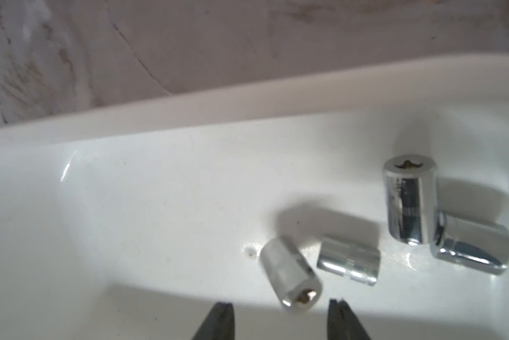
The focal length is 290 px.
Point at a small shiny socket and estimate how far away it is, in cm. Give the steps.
Location: (347, 259)
Edges: (320, 251), (378, 268)
Size in pixels = √((378 - 320)² + (268 - 251)²) = 60 px
Physical size ≈ 2.5 cm
Depth = focal length · physical size / size in pixels = 290 · 2.5 / 60 = 12.1 cm
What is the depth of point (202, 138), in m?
0.13
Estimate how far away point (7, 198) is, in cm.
14.3
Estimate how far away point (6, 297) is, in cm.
14.5
